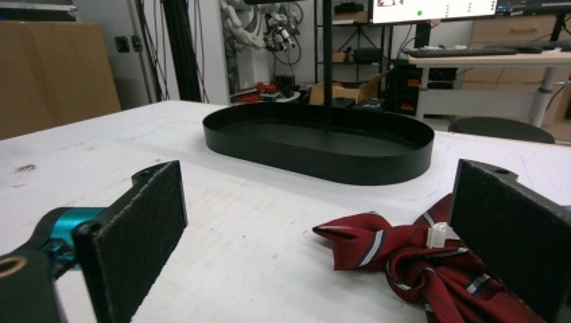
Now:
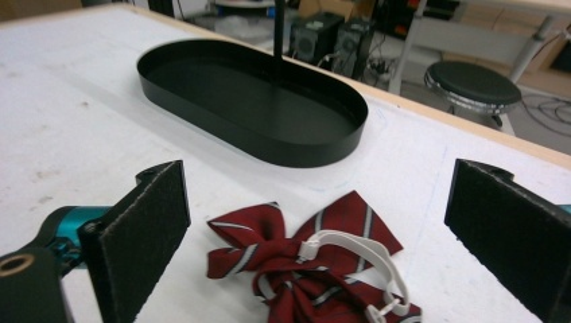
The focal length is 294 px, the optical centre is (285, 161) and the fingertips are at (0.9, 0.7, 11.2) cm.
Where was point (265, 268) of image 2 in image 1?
[402, 253]
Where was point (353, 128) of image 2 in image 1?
[419, 147]
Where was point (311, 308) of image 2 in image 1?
[470, 294]
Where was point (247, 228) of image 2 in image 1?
[358, 229]
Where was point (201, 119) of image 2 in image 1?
[269, 157]
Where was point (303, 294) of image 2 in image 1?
[452, 280]
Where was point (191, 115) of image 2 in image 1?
[259, 154]
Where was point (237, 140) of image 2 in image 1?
[310, 169]
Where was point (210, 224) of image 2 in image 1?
[317, 229]
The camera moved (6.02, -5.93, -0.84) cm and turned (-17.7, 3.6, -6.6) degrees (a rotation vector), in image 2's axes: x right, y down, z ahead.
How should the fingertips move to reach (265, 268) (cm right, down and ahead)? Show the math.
In image 1: (402, 253)
Lens distortion: small
Corrected for the turn = (402, 253) rotated by (17.7, -3.6, 6.6) degrees = (370, 169)
Disparity in x = 370 − 265 = 105 px
Pixels from centre = 370 − 285 = 85 px
Depth = (focal length × move right − pixels from centre × move ahead) / disparity = (294 × 6.02 − 85 × (-0.84)) / 105 = (1769.88 − (-71.4)) / 105 = 1841.28 / 105 = 17.5 cm
Right of the camera = (x − centre x) × depth / focal length = (265 − 285) × 17.5 / 294 = -1.2 cm
Down from the camera = (y − centre y) × depth / focal length = (268 − 161) × 17.5 / 294 = 6.4 cm
From the fingertips = (right, down, depth) − fingertips = (-1.2, 6.4, 17.5) − (0.9, 0.7, 11.2) = (-2.1, 5.7, 6.3) cm
Between the fingers? no
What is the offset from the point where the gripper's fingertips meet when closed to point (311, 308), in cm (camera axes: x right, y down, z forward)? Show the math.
In image 1: (470, 294)
Lens distortion: small
Corrected for the turn = (470, 294) rotated by (17.7, -3.6, 6.6) degrees = (421, 209)
Disparity in x = 421 − 311 = 110 px
Pixels from centre = 421 − 285 = 136 px
Depth = (focal length × move right − pixels from centre × move ahead) / disparity = (294 × 6.02 − 136 × (-0.84)) / 110 = (1769.88 − (-114.24)) / 110 = 1884.12 / 110 = 17.1 cm
Right of the camera ≈ 1.5 cm
Down from the camera ≈ 8.7 cm
From the fingertips = (right, down, depth) − fingertips = (1.5, 8.7, 17.1) − (0.9, 0.7, 11.2) = (0.6, 8.0, 5.9) cm
Between the fingers? no
